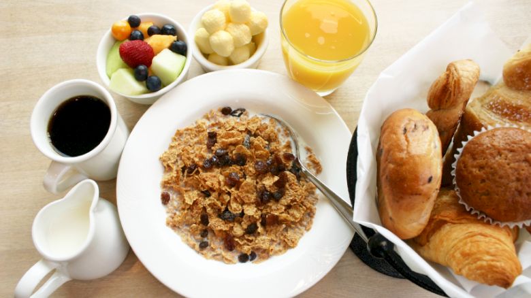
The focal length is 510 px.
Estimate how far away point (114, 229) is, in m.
0.570
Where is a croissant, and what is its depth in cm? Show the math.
Location: (468, 244)
Opposite edges: (430, 220), (519, 274)
Apparent size = sqrt((519 - 430)**2 + (274 - 220)**2) = 104 px
Actual size ~ 9.7 cm
Depth = focal length * actual size / apparent size = 510 * 9.7 / 104 = 47.6 cm
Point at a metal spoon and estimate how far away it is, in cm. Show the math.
Location: (320, 184)
Opposite edges: (267, 113), (366, 241)
Apparent size = sqrt((366 - 267)**2 + (241 - 113)**2) = 162 px
Actual size ~ 18.1 cm
Depth = focal length * actual size / apparent size = 510 * 18.1 / 162 = 57.0 cm
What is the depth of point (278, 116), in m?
0.647
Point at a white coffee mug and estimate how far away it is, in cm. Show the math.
Location: (86, 161)
Opposite edges: (68, 81), (84, 177)
Apparent size = sqrt((84 - 68)**2 + (177 - 81)**2) = 97 px
Actual size ~ 11.0 cm
Depth = focal length * actual size / apparent size = 510 * 11.0 / 97 = 57.8 cm
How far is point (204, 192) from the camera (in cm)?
60.4
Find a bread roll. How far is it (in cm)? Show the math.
Location: (408, 171)
Opposite edges: (404, 238), (410, 109)
Apparent size = sqrt((410 - 404)**2 + (238 - 109)**2) = 129 px
Actual size ~ 11.8 cm
Depth = focal length * actual size / apparent size = 510 * 11.8 / 129 = 46.7 cm
